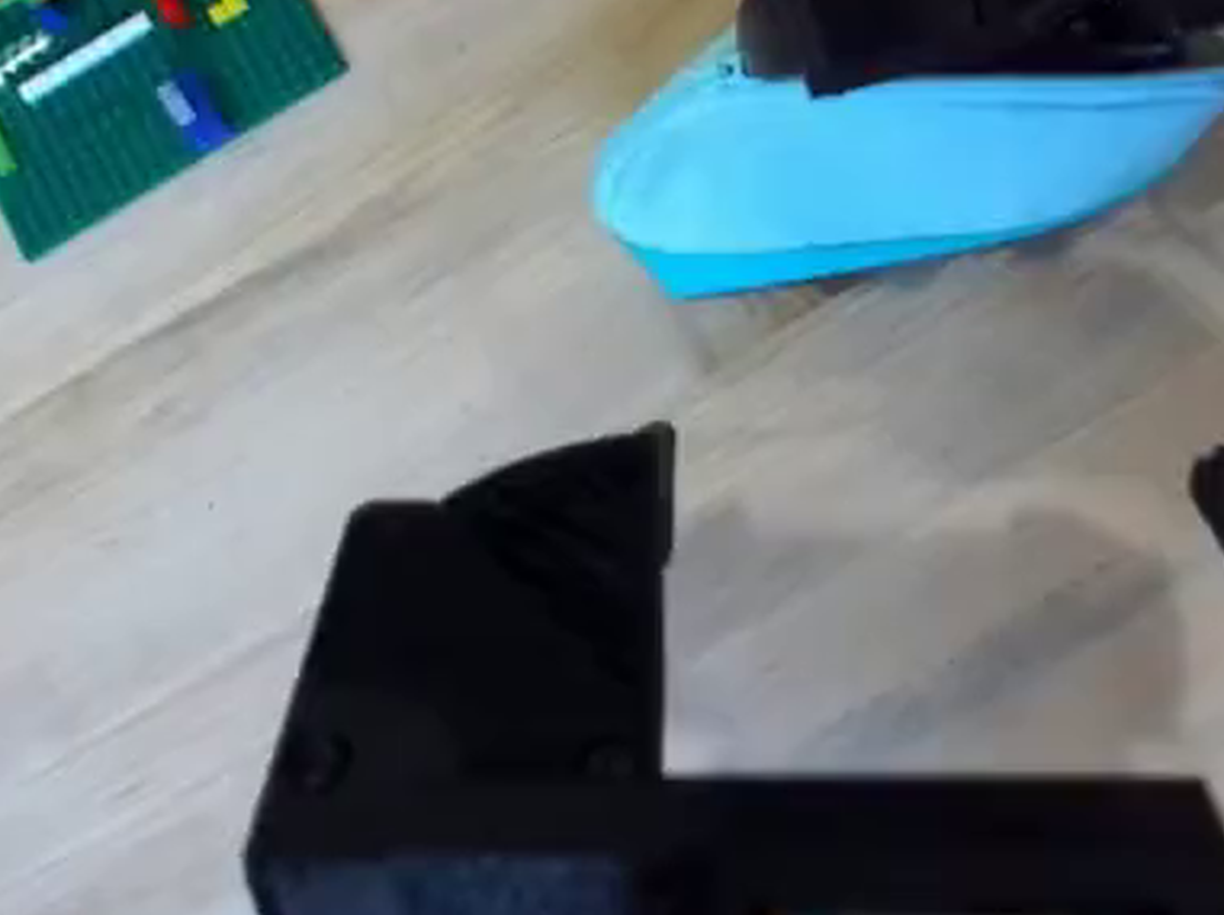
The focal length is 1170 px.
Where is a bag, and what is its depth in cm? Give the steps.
Pixel: (910, 165)
Edges: (597, 162), (1145, 188)
Size in the image = √((1145 − 597)² + (188 − 162)²) = 549 px
Real size ≈ 19.2 cm
Distance from the camera = focal length × real size ÷ size in the image = 1170 × 19.2 ÷ 549 = 40.9 cm
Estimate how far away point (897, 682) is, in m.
0.43
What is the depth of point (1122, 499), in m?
0.43
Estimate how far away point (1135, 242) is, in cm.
45.2
